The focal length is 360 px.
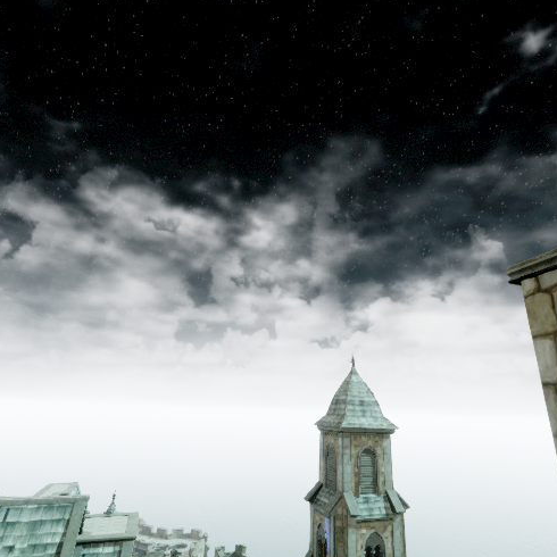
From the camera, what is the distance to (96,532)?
2758cm

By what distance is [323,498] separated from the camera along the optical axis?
3288 cm

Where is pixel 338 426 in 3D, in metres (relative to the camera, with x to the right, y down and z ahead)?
(5.52, 12.87, 32.24)

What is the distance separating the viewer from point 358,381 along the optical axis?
35758mm

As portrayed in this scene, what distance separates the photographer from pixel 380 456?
107 feet

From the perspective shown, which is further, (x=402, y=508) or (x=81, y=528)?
(x=402, y=508)

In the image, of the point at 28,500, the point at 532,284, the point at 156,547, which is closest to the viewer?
the point at 532,284

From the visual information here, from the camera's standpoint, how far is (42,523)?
2521cm

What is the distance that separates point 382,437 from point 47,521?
83.2 ft

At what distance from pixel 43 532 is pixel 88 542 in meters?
2.84

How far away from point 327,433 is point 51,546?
21.4 m

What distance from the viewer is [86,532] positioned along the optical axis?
27.3 m

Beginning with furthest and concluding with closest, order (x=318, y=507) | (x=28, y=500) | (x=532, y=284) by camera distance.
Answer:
(x=318, y=507)
(x=28, y=500)
(x=532, y=284)

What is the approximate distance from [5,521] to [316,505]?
22.4m

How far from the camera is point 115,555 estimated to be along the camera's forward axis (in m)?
26.2

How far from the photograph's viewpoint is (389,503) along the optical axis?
3110cm

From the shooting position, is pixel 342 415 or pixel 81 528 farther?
pixel 342 415

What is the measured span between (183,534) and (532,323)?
290 feet

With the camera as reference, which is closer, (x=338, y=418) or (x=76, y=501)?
(x=76, y=501)

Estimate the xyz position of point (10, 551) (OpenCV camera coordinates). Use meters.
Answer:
(-15.64, 16.15, 24.04)

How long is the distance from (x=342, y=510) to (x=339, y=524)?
3.14ft

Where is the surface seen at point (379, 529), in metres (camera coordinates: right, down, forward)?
(8.41, 20.14, 29.93)

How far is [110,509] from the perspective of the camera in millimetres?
32398
